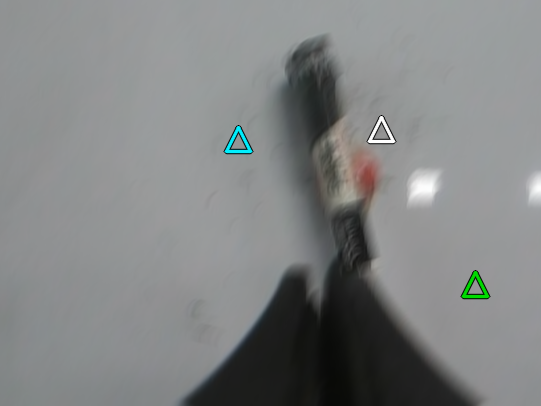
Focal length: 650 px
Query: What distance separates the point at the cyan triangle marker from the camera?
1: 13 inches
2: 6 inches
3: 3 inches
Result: 1
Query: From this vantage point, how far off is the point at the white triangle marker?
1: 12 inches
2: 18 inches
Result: 1
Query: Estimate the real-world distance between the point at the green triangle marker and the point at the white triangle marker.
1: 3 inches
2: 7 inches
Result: 1
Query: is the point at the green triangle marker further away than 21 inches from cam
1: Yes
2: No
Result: 2
